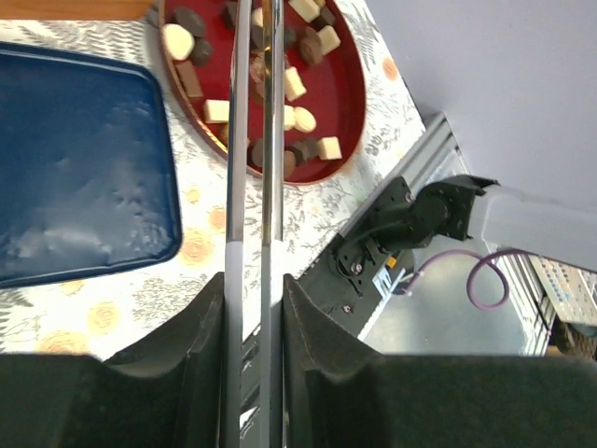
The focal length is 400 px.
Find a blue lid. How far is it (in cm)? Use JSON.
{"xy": [42, 137], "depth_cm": 32.1}
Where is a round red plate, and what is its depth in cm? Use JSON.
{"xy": [333, 100], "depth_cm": 54.3}
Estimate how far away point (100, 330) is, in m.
0.331
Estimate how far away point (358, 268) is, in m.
0.521
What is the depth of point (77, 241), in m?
0.329
